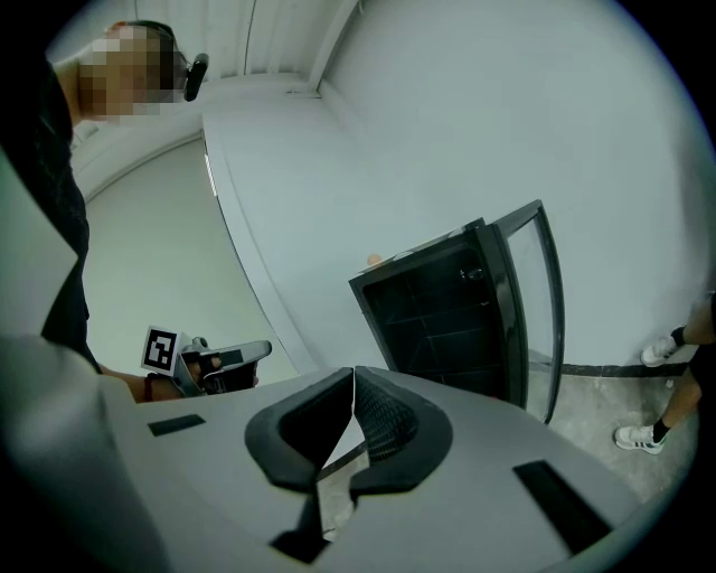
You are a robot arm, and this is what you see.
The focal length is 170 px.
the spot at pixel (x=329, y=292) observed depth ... 88.6 centimetres.
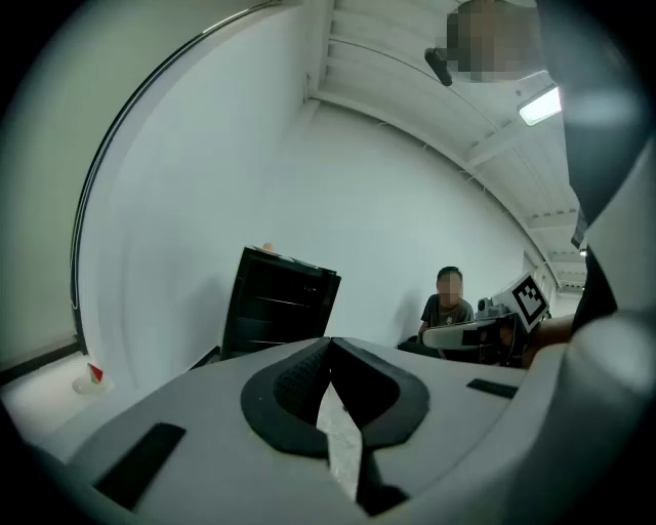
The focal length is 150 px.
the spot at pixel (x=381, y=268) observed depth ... 134.0 centimetres.
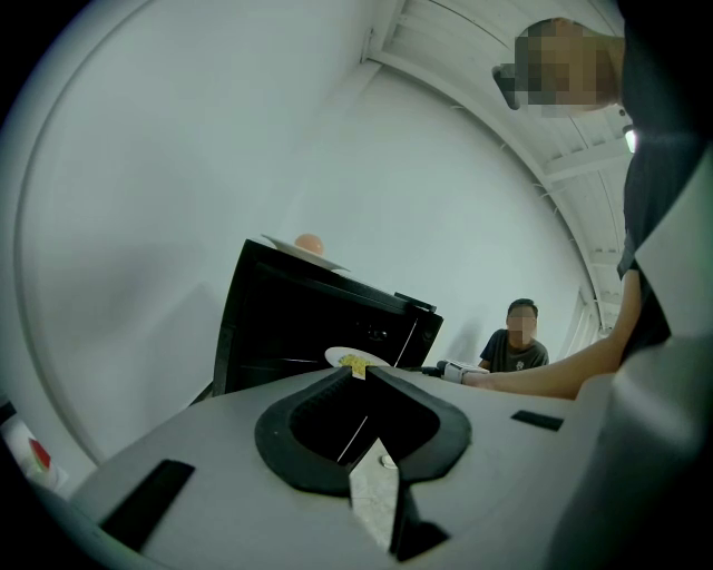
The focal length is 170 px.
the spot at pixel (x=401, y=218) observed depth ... 95.3 centimetres.
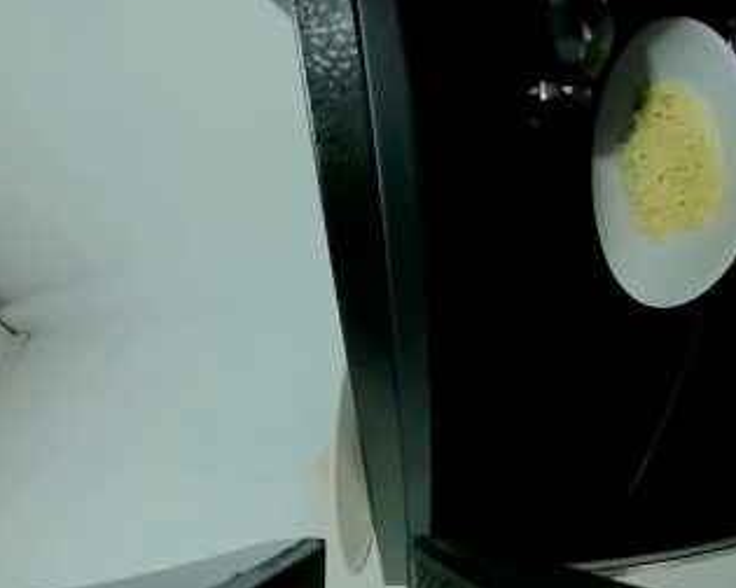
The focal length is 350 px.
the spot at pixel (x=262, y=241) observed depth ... 91.4 centimetres.
